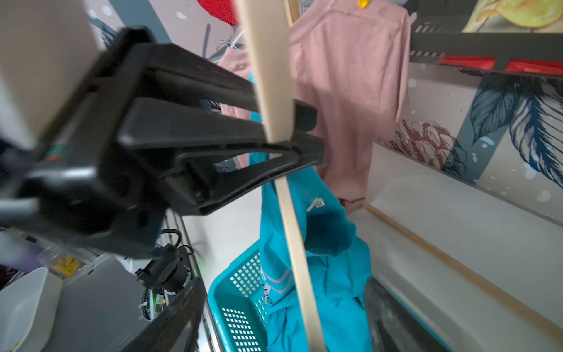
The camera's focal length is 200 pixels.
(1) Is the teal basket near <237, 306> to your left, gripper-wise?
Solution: yes
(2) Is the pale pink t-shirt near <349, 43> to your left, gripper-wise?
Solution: no
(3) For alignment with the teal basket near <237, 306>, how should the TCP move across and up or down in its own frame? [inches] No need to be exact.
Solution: 4 inches to the left, 14 inches down
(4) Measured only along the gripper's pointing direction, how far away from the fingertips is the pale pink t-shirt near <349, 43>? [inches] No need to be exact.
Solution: around 15 inches
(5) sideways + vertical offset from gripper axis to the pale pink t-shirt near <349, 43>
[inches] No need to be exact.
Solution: 5 inches to the right, 5 inches up
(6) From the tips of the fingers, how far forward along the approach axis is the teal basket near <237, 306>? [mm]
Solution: around 203 millimeters
